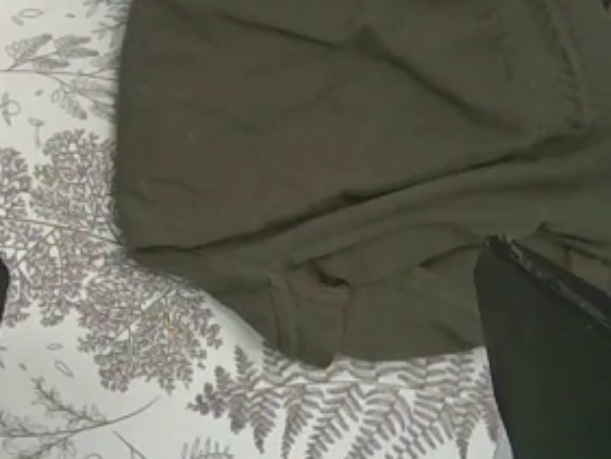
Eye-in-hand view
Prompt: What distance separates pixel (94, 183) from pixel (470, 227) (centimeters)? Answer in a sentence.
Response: Taking depth into account, pixel (94, 183) and pixel (470, 227) are 16.9cm apart.

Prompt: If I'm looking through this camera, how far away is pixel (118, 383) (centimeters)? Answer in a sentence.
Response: The distance between the lens and pixel (118, 383) is 35.3cm.

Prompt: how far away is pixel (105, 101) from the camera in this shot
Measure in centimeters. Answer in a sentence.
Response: The z-distance from the camera to pixel (105, 101) is 34.7cm.

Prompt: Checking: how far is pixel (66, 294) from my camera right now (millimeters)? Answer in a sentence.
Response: The range from the camera to pixel (66, 294) is 343mm.

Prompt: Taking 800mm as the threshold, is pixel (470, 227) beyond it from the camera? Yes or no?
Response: No.

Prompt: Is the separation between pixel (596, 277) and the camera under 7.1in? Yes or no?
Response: No.

